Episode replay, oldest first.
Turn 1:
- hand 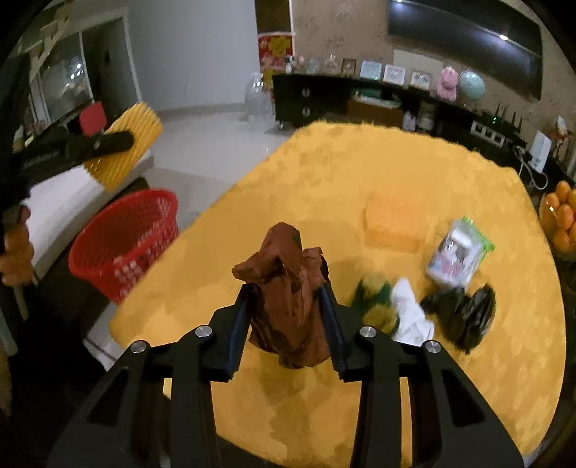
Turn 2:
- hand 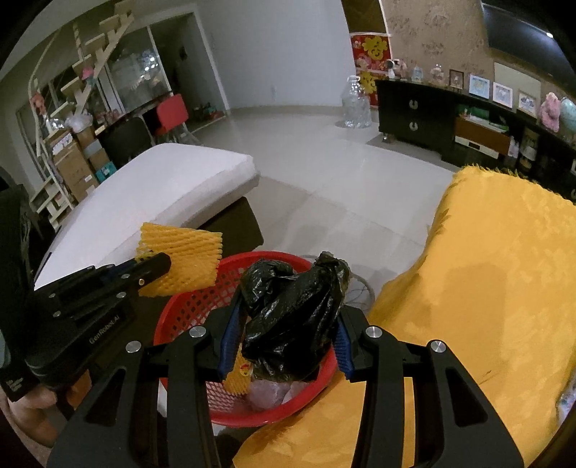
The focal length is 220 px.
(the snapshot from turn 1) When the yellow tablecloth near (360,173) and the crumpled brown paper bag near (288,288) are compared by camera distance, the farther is the yellow tablecloth.
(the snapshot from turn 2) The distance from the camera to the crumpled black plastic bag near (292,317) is 0.084 m.
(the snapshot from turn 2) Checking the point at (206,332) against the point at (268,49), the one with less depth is the point at (206,332).
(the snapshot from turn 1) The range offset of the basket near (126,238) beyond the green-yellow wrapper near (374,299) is 0.195 m.
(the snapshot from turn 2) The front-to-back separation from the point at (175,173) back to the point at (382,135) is 0.861 m.
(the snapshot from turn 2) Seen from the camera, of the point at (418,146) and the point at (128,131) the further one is the point at (128,131).
